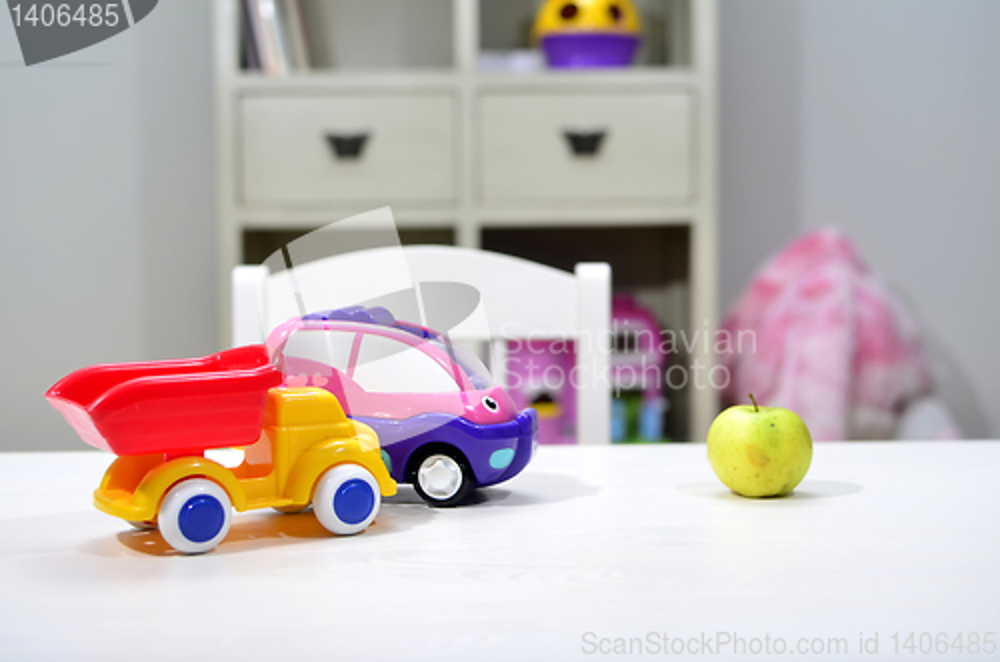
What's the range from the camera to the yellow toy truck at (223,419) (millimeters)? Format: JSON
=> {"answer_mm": 848}
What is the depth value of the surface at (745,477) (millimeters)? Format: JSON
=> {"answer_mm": 971}
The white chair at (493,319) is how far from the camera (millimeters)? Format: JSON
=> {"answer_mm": 1388}
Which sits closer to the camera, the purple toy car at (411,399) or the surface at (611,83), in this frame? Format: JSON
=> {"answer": "purple toy car at (411,399)"}
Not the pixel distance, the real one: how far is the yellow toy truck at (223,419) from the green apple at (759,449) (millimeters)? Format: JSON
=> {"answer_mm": 372}
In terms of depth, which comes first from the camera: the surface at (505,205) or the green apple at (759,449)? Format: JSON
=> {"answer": "green apple at (759,449)"}
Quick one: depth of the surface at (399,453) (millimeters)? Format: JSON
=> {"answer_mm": 930}
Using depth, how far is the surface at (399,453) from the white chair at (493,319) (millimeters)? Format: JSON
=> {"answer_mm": 471}
